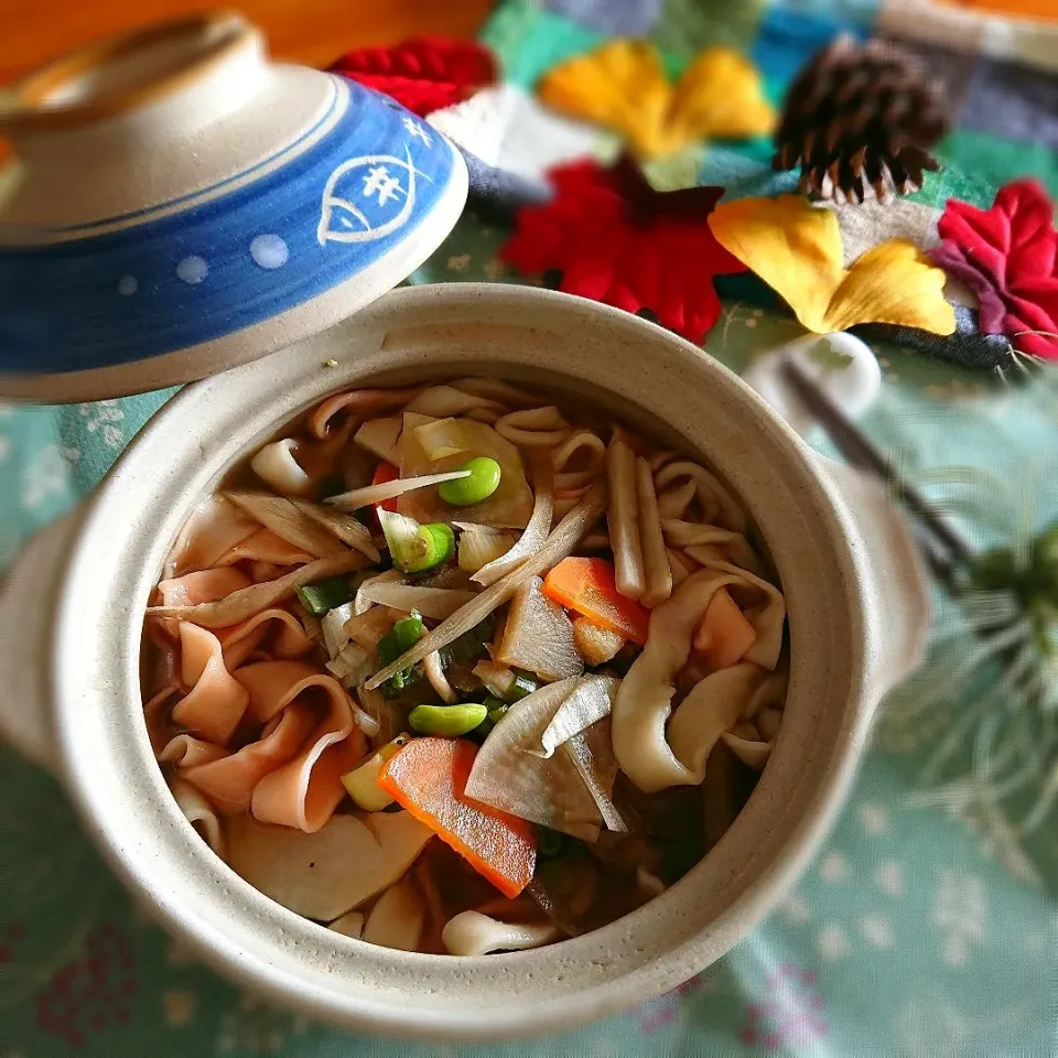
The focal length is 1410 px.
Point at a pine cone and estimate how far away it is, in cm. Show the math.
Position in the image: (862, 122)
Edges: (776, 169), (935, 81)
Size in pixels = sqrt((935 - 776)^2 + (169 - 81)^2) = 182 px
Physical size: about 5.0 cm
Depth = focal length * physical size / size in pixels = 1410 * 5.0 / 182 = 38.7 cm
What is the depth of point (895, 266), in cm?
38.4
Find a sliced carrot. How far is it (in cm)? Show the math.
Position in the image: (459, 812)
Edges: (401, 749), (529, 882)
Size in pixels = sqrt((529 - 401)^2 + (882 - 749)^2) = 185 px
Physical size: about 4.1 cm
Depth = focal length * physical size / size in pixels = 1410 * 4.1 / 185 = 31.2 cm
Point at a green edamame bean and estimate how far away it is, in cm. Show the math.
Position in the image: (446, 719)
Edges: (408, 722), (486, 714)
Size in pixels = sqrt((486 - 408)^2 + (722 - 714)^2) = 78 px
Physical size: about 1.8 cm
Depth = focal length * physical size / size in pixels = 1410 * 1.8 / 78 = 32.5 cm
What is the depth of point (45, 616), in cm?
30.4
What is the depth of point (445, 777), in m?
0.31
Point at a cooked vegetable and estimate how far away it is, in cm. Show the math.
Position in the image: (506, 584)
Edges: (369, 686), (605, 500)
Size in pixels = sqrt((605 - 369)^2 + (686 - 500)^2) = 300 px
Physical size: about 7.0 cm
Depth = focal length * physical size / size in pixels = 1410 * 7.0 / 300 = 32.9 cm
